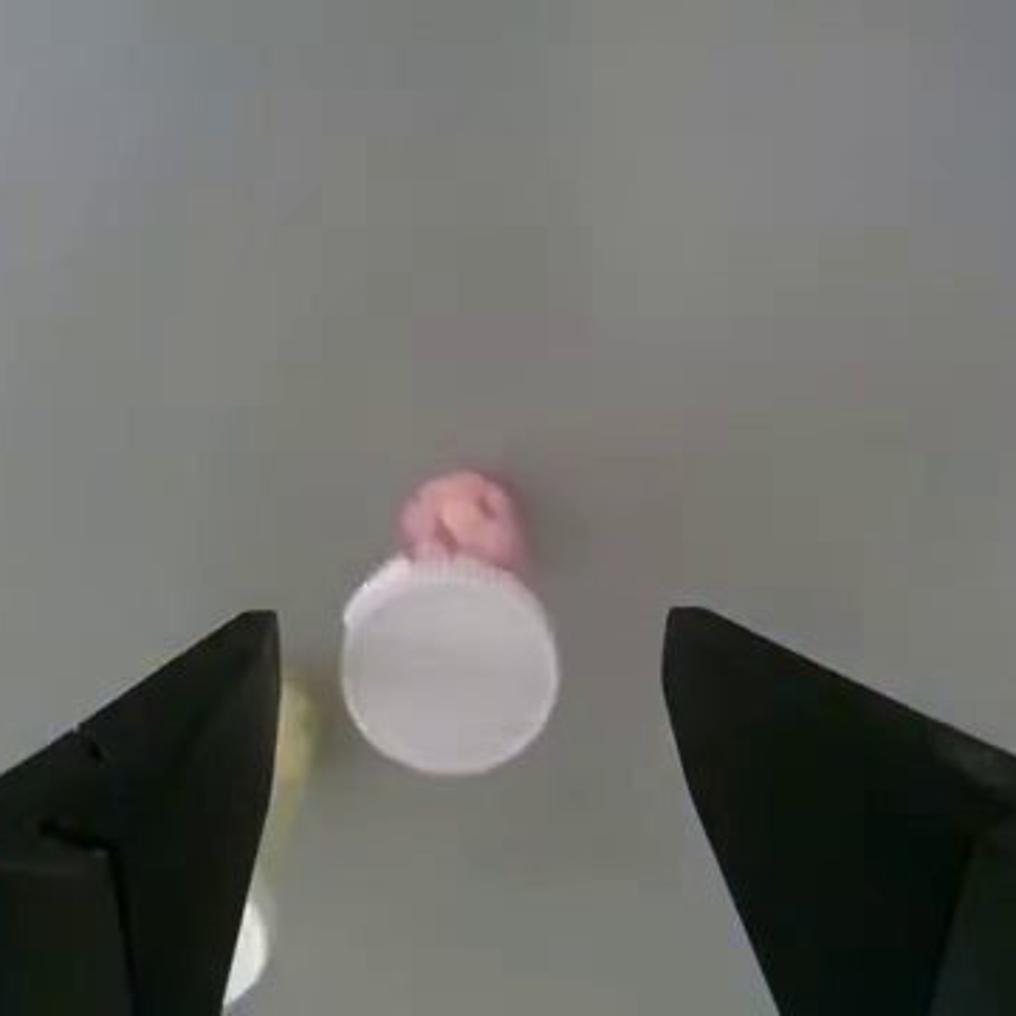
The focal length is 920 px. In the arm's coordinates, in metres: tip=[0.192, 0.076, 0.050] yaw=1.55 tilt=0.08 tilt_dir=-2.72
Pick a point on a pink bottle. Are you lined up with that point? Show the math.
Pink bottle: at (450, 656)
Going straight down, the gripper lands at: (496, 659)
Offset right in the picture ~ -0.005 m
Offset up in the picture ~ 0.000 m
Picture right, in the arm's axes = (cos(yaw), sin(yaw)) = (cos(1.55), sin(1.55)) = (0.021, 1.000)
Picture up, in the arm's axes = (-sin(yaw), cos(yaw)) = (-1.000, 0.021)
Move = offset right * picture right + offset up * picture up = -0.005 * (0.021, 1.000) + 0.000 * (-1.000, 0.021) = (0.000, -0.005) m
Goal = tip + move = (0.192, 0.076) + (0.000, -0.005) = (0.192, 0.071) m
Length of the move = sqrt(0.000**2 + (-0.005)**2) = 0.005 m
Lined up (within 0.02 m)? 0.005 < 0.02, so yes
